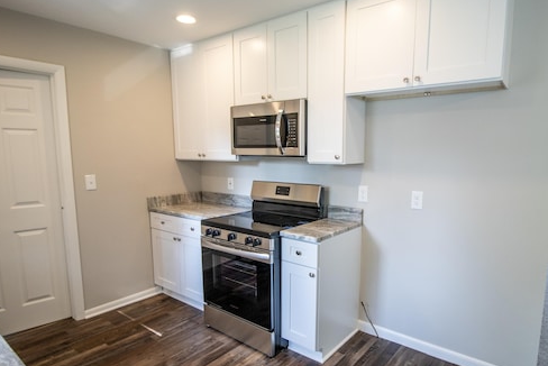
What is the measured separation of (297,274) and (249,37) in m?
1.89

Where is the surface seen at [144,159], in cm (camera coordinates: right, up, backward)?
(-124, 22, -344)

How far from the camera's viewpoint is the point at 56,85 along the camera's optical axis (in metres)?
2.88

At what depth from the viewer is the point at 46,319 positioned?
299 centimetres

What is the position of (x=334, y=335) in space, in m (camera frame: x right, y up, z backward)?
(0.44, -1.12, -2.46)

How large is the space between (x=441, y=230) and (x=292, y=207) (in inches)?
47.5

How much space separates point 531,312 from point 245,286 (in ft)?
6.20

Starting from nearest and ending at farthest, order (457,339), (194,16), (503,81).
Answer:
(503,81) < (457,339) < (194,16)

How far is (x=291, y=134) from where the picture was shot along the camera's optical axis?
259 centimetres

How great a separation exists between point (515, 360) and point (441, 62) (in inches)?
74.7

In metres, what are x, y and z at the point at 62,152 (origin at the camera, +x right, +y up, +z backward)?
(-1.70, 0.24, -2.93)

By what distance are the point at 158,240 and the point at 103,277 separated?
0.56 metres

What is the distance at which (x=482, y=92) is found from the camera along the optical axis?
2.08 m

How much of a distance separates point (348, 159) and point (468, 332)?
4.69 feet

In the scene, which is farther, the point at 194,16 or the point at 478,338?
the point at 194,16

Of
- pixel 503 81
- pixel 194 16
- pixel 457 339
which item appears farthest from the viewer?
pixel 194 16

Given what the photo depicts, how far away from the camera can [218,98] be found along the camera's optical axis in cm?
316

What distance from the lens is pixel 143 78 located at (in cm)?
338

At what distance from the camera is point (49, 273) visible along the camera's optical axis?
2994 millimetres

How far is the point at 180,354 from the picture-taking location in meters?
2.52

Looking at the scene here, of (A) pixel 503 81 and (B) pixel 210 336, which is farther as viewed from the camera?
(B) pixel 210 336

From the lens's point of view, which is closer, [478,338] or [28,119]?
[478,338]

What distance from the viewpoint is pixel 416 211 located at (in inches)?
94.1
